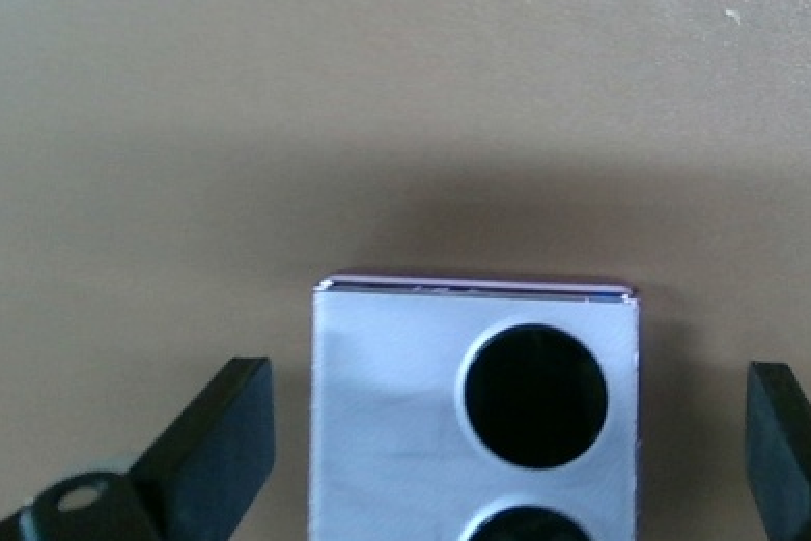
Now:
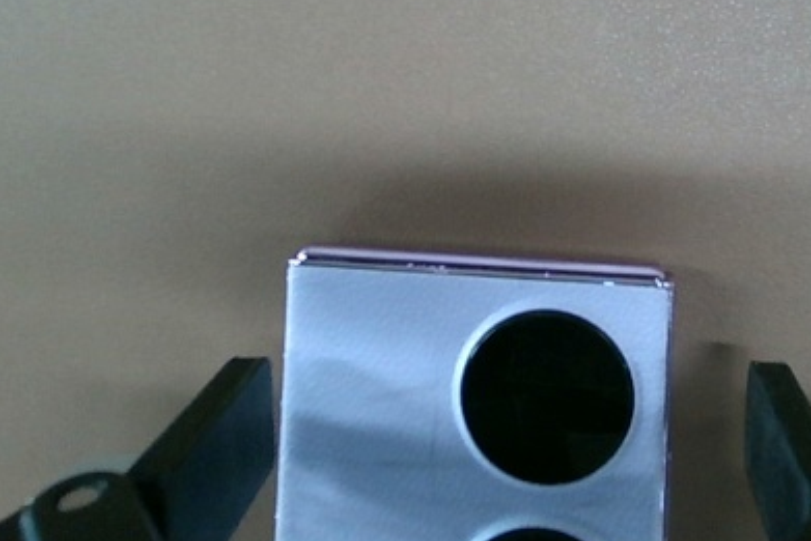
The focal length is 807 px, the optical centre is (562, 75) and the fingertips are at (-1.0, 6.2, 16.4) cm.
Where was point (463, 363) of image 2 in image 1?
[465, 369]
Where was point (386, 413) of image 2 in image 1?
[401, 413]
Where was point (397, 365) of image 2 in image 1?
[409, 373]
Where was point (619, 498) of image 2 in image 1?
[598, 479]
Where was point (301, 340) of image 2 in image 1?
[328, 354]
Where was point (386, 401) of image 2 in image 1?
[401, 402]
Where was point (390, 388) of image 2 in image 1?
[404, 392]
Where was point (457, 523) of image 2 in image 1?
[463, 503]
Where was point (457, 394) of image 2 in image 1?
[460, 396]
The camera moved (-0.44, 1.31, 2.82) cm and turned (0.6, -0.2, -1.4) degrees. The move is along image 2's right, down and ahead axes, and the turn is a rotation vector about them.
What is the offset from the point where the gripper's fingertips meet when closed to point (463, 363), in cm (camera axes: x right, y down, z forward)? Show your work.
In image 1: (465, 369)
Lens distortion: small, but the parallax is too slight for a reliable depth
Depth by eye ~ 15.0 cm
Right of the camera = (x - centre x) * depth / focal length = (463 - 562) * 15.0 / 807 = -1.8 cm
Down from the camera = (y - centre y) * depth / focal length = (363 - 75) * 15.0 / 807 = 5.4 cm
Offset = (right, down, depth) - fingertips = (-1.8, 5.4, 15.0) - (-1.0, 6.2, 16.4) = (-0.8, -0.8, -1.4) cm
Between the fingers? yes
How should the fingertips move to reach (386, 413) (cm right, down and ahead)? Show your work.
In image 1: (401, 413)
Lens distortion: small
Without the rotation = (401, 413) rotated by (-0.6, 0.2, 1.4) degrees = (395, 419)
Disparity in x = 395 - 386 = 9 px, too small to triangulate
Depth by eye ~ 15.1 cm
Right of the camera = (x - centre x) * depth / focal length = (386 - 562) * 15.1 / 807 = -3.3 cm
Down from the camera = (y - centre y) * depth / focal length = (413 - 75) * 15.1 / 807 = 6.3 cm
Offset = (right, down, depth) - fingertips = (-3.3, 6.3, 15.1) - (-1.0, 6.2, 16.4) = (-2.3, 0.1, -1.3) cm
Between the fingers? maybe
